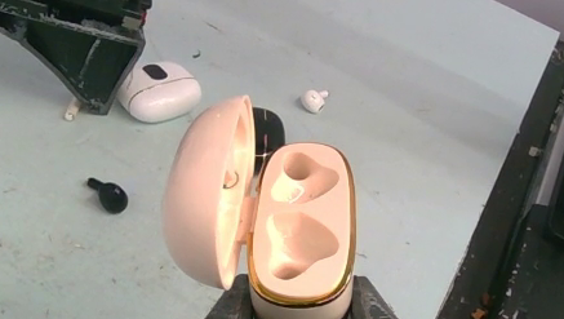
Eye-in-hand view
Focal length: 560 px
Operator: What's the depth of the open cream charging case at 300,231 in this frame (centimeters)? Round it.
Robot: Around 12cm.
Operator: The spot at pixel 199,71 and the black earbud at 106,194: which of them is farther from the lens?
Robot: The spot at pixel 199,71.
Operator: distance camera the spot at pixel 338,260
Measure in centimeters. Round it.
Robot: Around 11cm.
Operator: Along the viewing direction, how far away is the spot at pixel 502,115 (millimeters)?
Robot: Around 491mm.
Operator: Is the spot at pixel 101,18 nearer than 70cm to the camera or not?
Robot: Yep.
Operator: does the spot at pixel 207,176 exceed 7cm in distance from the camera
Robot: Yep.
